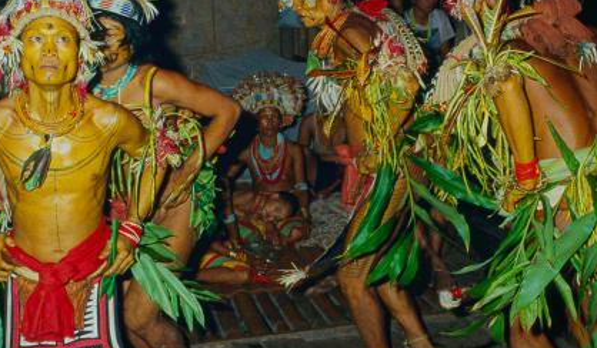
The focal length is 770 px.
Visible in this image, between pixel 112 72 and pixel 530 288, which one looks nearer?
pixel 530 288

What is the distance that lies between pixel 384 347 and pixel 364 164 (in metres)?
1.04

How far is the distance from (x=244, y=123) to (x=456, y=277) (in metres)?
3.09

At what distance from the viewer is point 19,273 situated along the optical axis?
138 inches

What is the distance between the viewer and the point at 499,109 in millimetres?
3364

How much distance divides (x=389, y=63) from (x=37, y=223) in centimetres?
203

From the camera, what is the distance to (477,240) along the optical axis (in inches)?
270

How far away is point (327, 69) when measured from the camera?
4354mm

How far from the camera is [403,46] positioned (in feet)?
14.2

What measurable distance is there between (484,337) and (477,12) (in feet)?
7.68

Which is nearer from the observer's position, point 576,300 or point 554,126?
point 554,126

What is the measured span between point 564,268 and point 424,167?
84 cm

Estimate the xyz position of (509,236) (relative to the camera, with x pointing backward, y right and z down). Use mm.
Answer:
(-3508, 942, 277)

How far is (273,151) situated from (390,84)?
12.5 feet

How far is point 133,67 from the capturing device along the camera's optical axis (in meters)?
4.13

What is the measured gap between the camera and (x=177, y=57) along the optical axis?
408 inches

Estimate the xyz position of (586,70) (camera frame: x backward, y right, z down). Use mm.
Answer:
(-3604, 1321, -478)

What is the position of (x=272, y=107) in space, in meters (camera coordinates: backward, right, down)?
(-7.91, -0.27, -0.69)

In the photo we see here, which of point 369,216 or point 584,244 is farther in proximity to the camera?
point 369,216

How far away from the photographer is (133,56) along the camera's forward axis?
168 inches

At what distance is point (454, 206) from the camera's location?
419 cm
